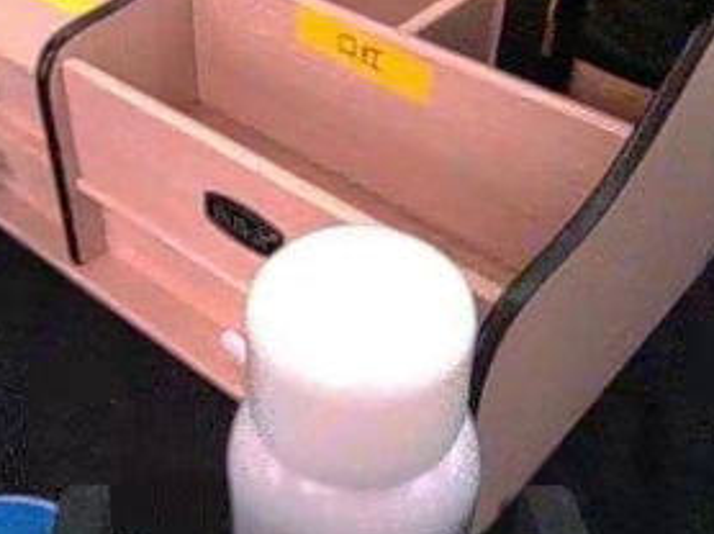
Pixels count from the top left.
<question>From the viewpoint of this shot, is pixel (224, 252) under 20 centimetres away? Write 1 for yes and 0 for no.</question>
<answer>0</answer>
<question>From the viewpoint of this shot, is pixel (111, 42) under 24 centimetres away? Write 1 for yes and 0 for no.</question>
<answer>0</answer>
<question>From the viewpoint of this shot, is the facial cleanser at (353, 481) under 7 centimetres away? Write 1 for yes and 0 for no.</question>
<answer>0</answer>
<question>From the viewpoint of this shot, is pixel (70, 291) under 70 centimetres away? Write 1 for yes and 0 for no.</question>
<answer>1</answer>
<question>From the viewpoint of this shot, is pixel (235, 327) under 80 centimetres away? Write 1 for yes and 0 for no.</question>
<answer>1</answer>
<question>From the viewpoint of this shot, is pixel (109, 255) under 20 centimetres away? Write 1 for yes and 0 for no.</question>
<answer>0</answer>
